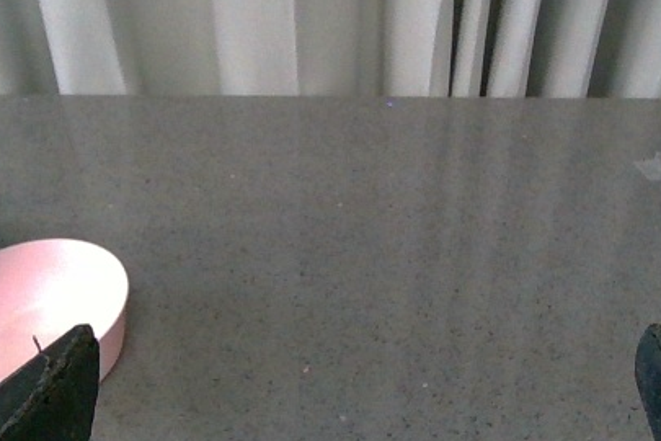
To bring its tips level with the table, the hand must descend 23.1 cm.
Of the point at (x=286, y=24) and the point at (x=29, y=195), the point at (x=29, y=195) is lower.
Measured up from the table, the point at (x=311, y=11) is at 9.7 cm.
